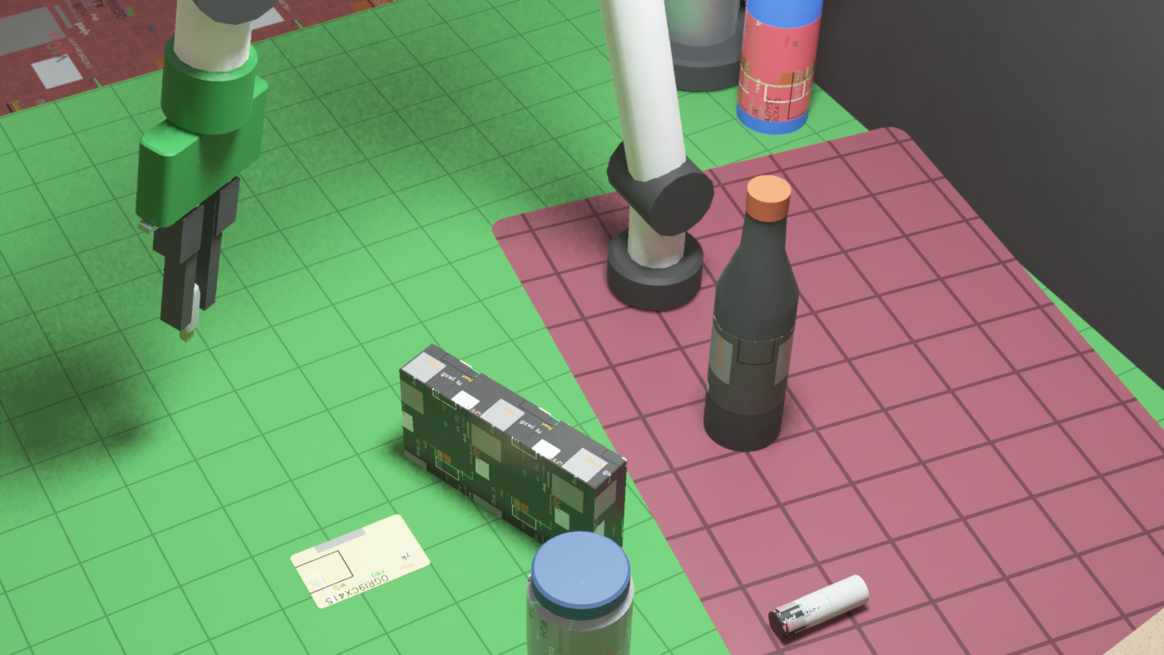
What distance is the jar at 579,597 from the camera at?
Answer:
1.11 m.
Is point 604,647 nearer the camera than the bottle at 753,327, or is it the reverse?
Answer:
Point 604,647.
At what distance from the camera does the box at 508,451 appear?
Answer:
1.29 m.
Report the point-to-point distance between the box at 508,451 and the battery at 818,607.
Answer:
0.24 m.
